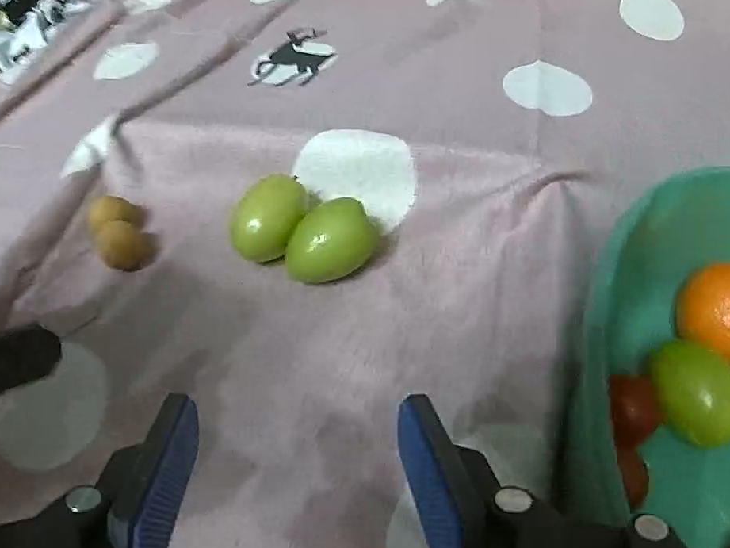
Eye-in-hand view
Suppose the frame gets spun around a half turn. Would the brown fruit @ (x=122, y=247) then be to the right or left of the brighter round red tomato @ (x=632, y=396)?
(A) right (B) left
(A)
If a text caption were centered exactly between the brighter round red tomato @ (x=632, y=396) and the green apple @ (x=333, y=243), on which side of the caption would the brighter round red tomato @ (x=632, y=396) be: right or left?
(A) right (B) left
(A)
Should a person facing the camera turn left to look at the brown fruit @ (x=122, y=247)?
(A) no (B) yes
(A)
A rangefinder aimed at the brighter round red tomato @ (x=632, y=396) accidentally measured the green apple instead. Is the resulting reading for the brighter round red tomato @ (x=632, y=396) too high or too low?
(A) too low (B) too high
(B)
